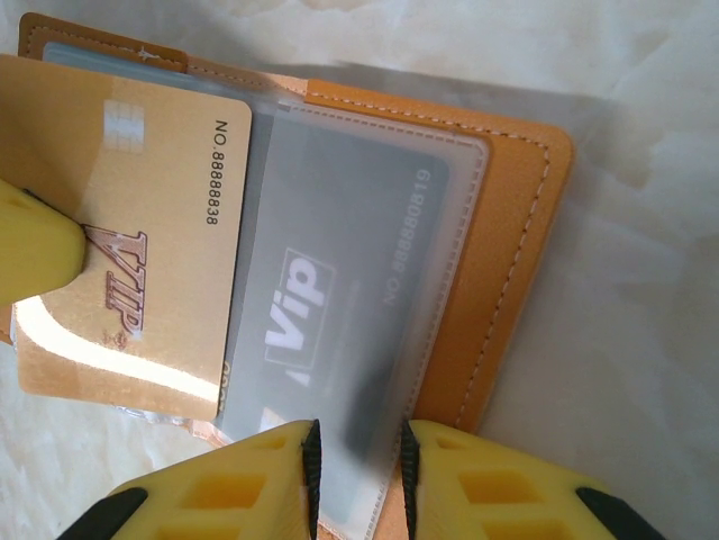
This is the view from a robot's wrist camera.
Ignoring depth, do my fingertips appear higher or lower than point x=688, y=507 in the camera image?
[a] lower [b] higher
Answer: b
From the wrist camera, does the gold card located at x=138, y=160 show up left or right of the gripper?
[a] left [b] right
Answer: a
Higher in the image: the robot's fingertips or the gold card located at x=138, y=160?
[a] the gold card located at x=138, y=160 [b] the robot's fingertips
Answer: a
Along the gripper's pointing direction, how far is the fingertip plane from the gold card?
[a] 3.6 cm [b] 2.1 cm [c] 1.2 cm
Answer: a
